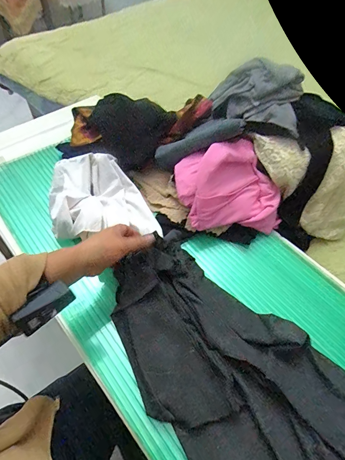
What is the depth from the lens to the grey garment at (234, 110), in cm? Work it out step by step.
Opposite edges: (154, 155), (296, 118)
True size across the line of sight ≈ 29.4 cm
Size in the image = √((296 − 154)² + (155 − 118)²) = 147 px
Focal length ≈ 300 px
Depth = focal length × true size / size in the image = 300 × 29.4 / 147 = 60.0 cm
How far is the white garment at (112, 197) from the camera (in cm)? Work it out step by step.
Opposite edges: (51, 229), (161, 229)
True size across the line of sight ≈ 22.2 cm
Size in the image = 161 − 51 = 110 px
Depth = focal length × true size / size in the image = 300 × 22.2 / 110 = 60.5 cm
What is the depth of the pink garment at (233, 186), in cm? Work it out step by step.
Opposite edges: (176, 191), (279, 191)
True size across the line of sight ≈ 20.0 cm
Size in the image = 279 − 176 = 103 px
Depth = focal length × true size / size in the image = 300 × 20.0 / 103 = 58.3 cm
